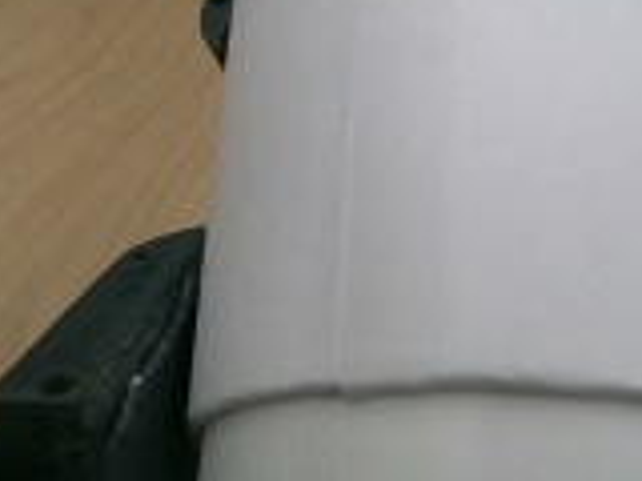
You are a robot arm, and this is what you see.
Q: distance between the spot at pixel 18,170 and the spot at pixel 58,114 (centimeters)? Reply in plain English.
approx 4.4cm
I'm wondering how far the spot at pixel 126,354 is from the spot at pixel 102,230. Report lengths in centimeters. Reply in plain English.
I get 29.6cm.
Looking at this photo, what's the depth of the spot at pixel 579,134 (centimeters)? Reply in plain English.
Maybe 6.2cm.
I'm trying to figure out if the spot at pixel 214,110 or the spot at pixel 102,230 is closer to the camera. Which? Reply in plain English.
the spot at pixel 102,230
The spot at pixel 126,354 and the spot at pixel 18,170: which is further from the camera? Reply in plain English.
That's the spot at pixel 18,170.
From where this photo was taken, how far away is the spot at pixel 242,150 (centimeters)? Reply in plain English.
About 7.9cm from the camera.
